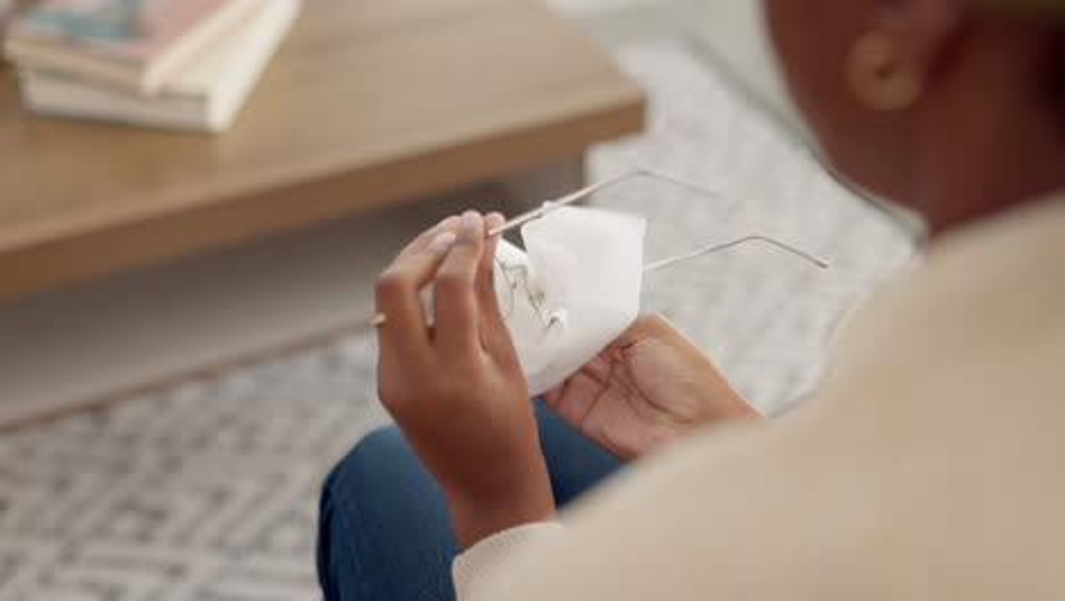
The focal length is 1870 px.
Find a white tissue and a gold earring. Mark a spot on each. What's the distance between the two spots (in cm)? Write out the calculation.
White tissue: pixel (570, 290), depth ≈ 86.8 cm
Gold earring: pixel (881, 76), depth ≈ 60.2 cm
Gap across the image ≈ 11.6 cm
Depth gap = 86.8 - 60.2 = 26.6 cm
Straight-line distance = √(gap across the image² + depth gap²) = √(11.6² + 26.6²) = 29.0 cm
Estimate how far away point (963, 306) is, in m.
0.56
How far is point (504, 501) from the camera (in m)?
0.80
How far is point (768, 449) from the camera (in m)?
0.57
